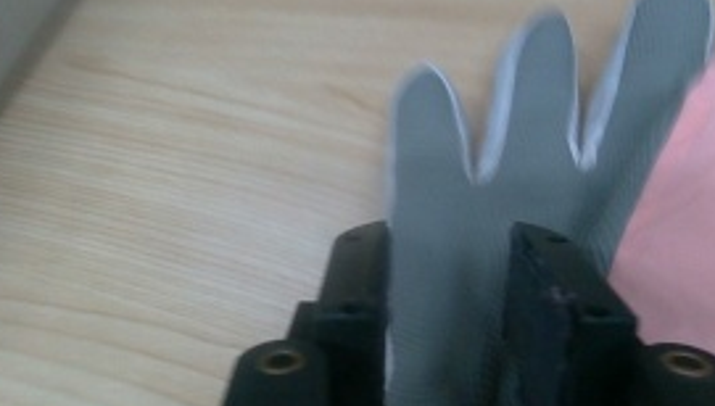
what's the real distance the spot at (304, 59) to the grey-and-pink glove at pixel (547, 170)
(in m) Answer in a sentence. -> The spot at (304, 59) and the grey-and-pink glove at pixel (547, 170) are 0.104 m apart.
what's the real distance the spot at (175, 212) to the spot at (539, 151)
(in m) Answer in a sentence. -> The spot at (175, 212) and the spot at (539, 151) are 0.119 m apart.
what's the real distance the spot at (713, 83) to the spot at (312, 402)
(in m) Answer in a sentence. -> The spot at (713, 83) and the spot at (312, 402) are 0.134 m apart.
